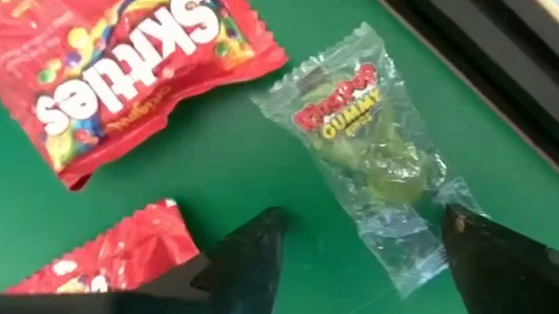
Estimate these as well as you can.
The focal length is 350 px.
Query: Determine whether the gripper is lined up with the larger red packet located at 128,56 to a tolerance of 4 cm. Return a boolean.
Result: false
